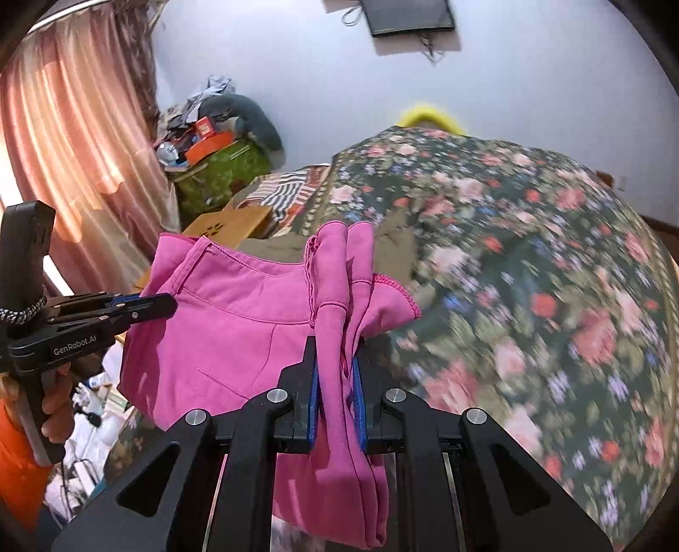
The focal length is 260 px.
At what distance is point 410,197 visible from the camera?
46.2cm

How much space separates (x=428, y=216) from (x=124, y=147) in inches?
67.28

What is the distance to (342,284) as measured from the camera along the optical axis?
0.130 meters

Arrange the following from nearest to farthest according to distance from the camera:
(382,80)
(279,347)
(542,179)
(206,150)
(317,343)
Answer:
(317,343) < (279,347) < (542,179) < (382,80) < (206,150)

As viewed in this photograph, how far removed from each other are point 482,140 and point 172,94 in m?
2.120

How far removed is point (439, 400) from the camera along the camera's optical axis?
0.173 meters

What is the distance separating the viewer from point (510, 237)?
23.7cm

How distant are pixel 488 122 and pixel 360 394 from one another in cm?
143.6

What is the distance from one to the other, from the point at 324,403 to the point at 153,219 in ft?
5.538

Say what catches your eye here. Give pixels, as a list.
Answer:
- pink curtain (72, 149)

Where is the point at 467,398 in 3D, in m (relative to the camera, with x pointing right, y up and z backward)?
(0.106, -0.090, -0.170)

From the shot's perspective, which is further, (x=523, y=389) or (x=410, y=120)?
(x=410, y=120)

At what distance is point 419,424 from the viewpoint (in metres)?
0.063

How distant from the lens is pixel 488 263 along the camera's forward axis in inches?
9.18

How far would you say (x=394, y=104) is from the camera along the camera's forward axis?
109.2 cm

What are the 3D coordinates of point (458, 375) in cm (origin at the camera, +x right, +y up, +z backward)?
(10.0, -7.4, -18.1)

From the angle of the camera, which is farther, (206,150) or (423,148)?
(206,150)

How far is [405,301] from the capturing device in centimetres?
13.4
